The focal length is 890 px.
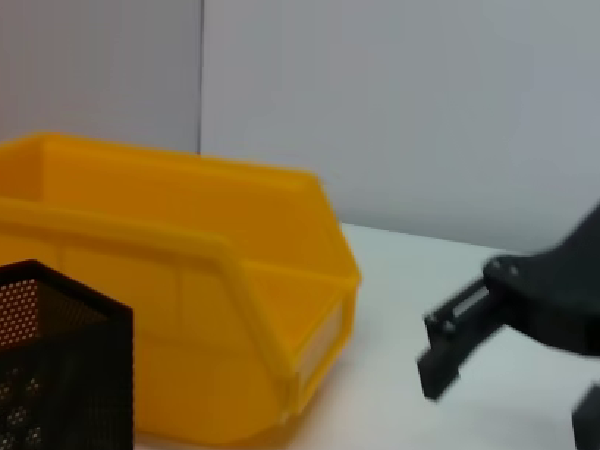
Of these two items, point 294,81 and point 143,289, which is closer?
point 143,289

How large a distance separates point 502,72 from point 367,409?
1.310 feet

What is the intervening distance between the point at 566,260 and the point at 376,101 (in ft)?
1.589

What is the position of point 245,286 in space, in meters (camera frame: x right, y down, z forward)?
(-0.025, 0.028, 0.409)

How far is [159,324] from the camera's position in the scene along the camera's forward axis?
433 mm

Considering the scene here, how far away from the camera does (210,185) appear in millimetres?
537

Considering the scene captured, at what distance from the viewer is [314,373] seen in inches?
18.50

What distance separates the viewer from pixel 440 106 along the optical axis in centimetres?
81.2

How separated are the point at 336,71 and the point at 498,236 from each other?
0.216 metres

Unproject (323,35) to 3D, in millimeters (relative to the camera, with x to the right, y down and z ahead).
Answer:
(22, -172, 821)

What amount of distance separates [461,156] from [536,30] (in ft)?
0.417

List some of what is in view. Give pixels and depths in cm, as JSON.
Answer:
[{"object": "yellow trash can", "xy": [166, 299], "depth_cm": 42.7}, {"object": "pen holder", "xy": [12, 418], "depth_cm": 31.7}]

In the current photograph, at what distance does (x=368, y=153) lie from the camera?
33.14 inches

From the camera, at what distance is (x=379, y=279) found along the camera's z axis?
70.2 centimetres

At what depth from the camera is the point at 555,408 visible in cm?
52.0

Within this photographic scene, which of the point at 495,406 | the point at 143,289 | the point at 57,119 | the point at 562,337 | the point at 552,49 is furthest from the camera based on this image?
the point at 552,49

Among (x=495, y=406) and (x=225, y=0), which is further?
(x=225, y=0)

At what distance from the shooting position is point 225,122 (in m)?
0.868
